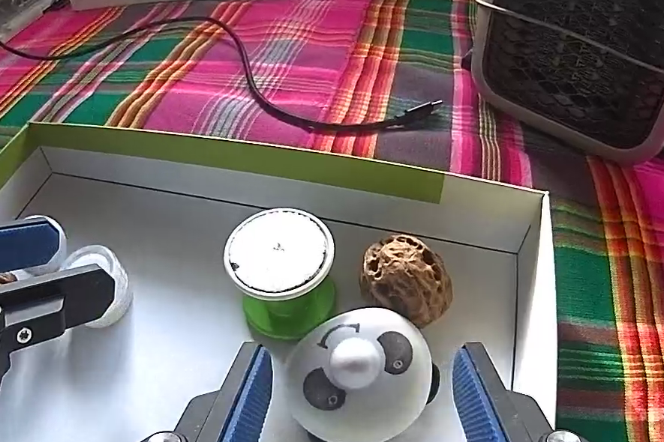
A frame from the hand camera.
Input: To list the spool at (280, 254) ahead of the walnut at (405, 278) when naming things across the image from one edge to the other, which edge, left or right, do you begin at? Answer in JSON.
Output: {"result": "left"}
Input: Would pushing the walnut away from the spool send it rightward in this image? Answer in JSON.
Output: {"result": "yes"}
